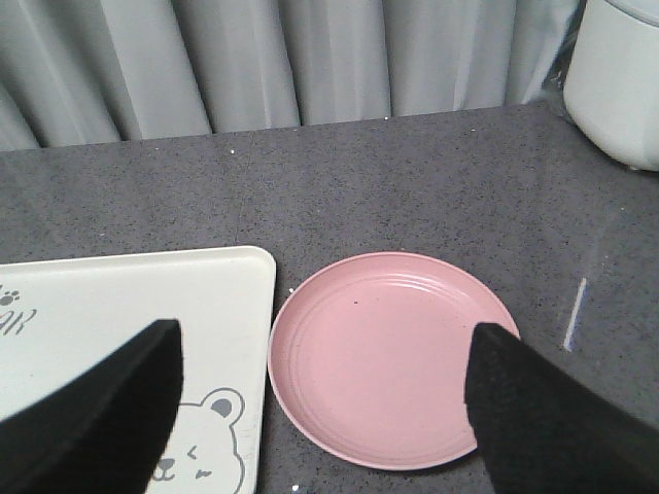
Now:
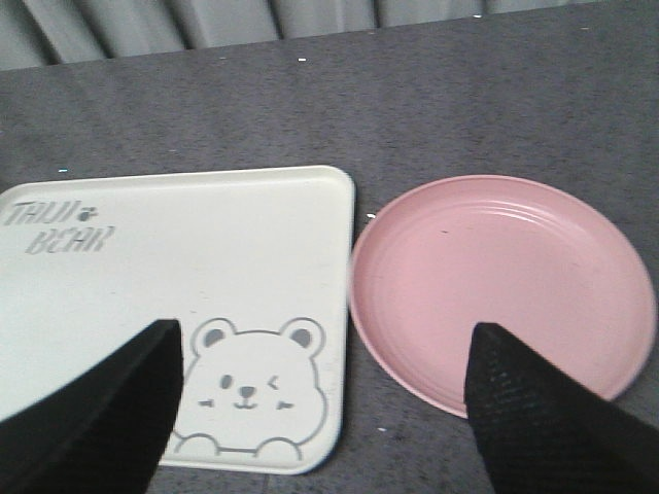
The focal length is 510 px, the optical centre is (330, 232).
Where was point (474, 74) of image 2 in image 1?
[382, 166]
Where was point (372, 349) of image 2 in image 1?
[288, 413]
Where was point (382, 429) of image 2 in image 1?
[295, 487]
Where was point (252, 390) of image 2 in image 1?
[171, 462]
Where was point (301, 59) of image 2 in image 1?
[231, 151]
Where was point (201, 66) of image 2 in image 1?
[135, 156]
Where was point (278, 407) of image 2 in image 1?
[196, 475]
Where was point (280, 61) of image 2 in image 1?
[212, 152]
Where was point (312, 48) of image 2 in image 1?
[242, 142]
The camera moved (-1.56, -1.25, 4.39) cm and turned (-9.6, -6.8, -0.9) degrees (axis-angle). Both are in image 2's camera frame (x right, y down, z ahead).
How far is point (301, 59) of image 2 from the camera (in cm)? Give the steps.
Same point in image 1: (231, 151)
Lens distortion: small
Without the rotation = (231, 151) rotated by (9.6, 6.8, 0.9) degrees = (292, 61)
Shift in x = 292 − 301 = -9 px, too small to triangulate
Depth by eye ≈ 63.4 cm
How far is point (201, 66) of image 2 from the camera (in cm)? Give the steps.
Same point in image 1: (135, 156)
Lens distortion: small
Without the rotation = (135, 156) rotated by (9.6, 6.8, 0.9) degrees = (197, 67)
Shift in x = 197 − 201 = -4 px, too small to triangulate
Depth by eye ≈ 66.2 cm
